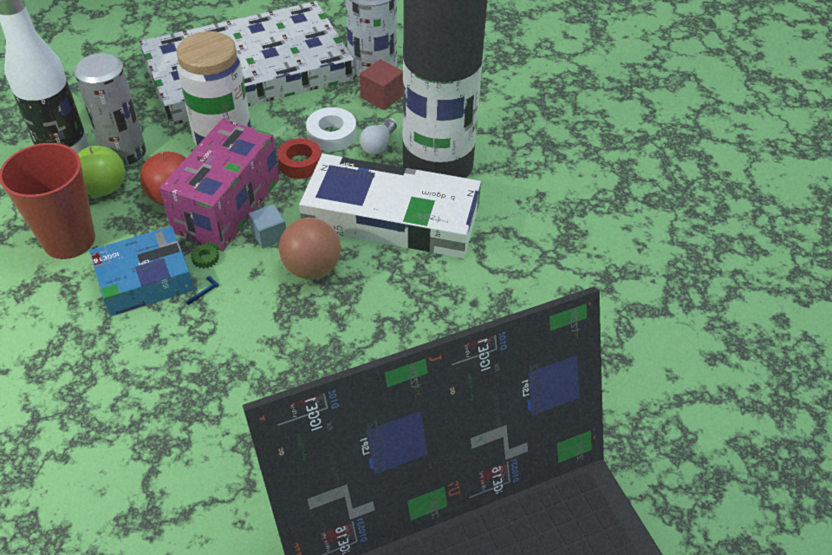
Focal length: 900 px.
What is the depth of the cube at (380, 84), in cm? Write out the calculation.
Real size ≈ 5.6 cm
Endpoints: (371, 103), (391, 65)
Apparent size = √((391 - 371)² + (103 - 65)²) = 43 px
Distance = focal length · real size / apparent size = 900 · 5.6 / 43 = 117.2 cm
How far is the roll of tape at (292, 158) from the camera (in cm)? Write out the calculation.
Real size ≈ 4.9 cm
Endpoints: (278, 158), (319, 158)
Apparent size = 319 - 278 = 41 px
Distance = focal length · real size / apparent size = 900 · 4.9 / 41 = 107.6 cm
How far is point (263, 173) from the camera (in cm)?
104.4
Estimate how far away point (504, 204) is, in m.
1.069
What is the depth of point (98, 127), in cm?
105.2
